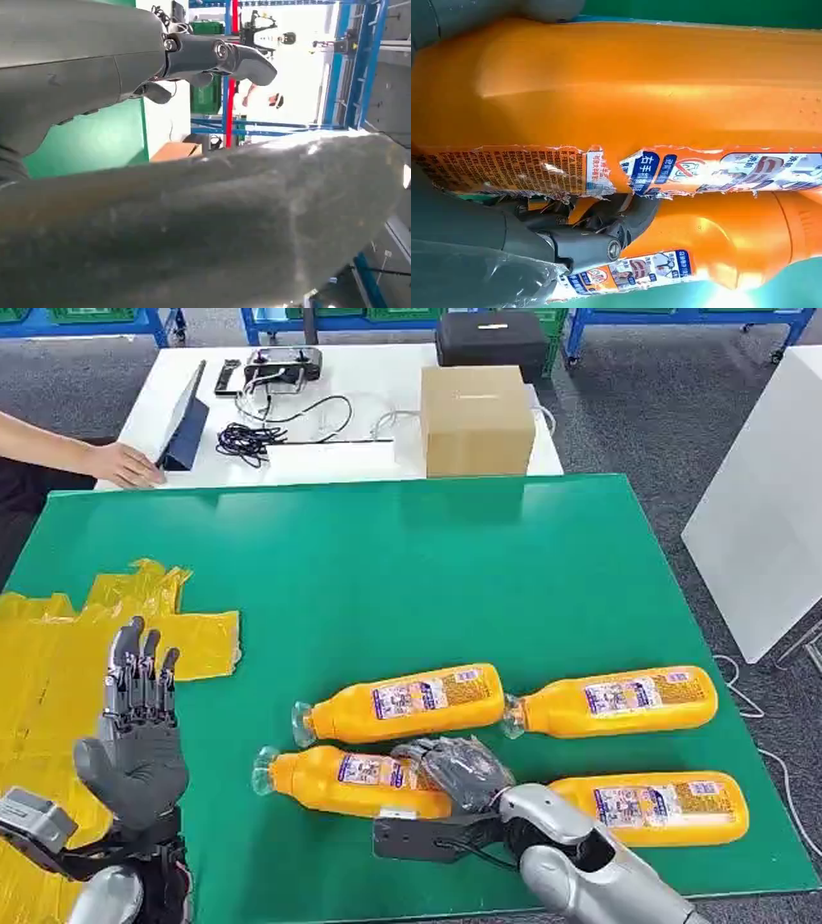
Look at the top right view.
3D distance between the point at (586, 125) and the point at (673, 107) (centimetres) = 2.9
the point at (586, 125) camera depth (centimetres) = 9.2
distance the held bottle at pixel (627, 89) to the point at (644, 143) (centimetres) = 2.0
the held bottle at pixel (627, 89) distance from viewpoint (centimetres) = 8.9
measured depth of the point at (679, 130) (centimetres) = 9.7
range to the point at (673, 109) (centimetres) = 9.3
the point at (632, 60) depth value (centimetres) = 9.1
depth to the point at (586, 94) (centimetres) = 8.8
